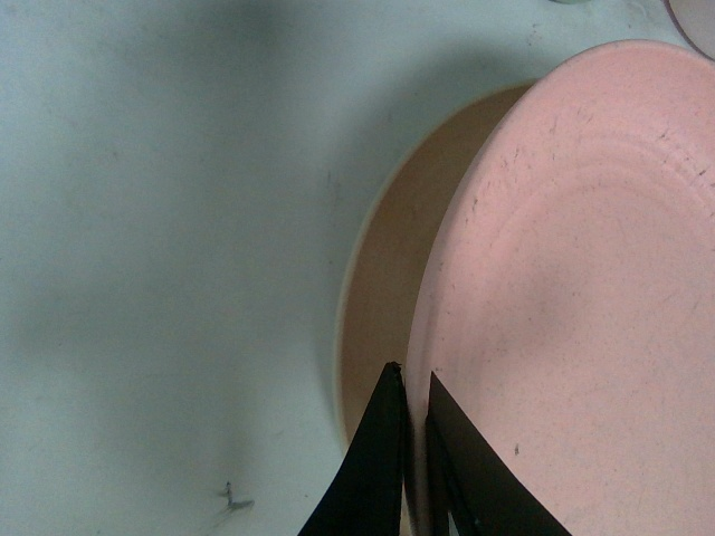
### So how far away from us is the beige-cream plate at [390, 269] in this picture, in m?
Close to 0.167 metres.

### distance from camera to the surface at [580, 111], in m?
Somewhere near 0.139 metres.

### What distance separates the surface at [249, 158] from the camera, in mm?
It's about 162 millimetres away.

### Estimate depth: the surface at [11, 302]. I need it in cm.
13.2 centimetres, roughly.

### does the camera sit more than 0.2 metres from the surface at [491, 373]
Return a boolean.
False

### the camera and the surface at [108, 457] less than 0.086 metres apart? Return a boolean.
False

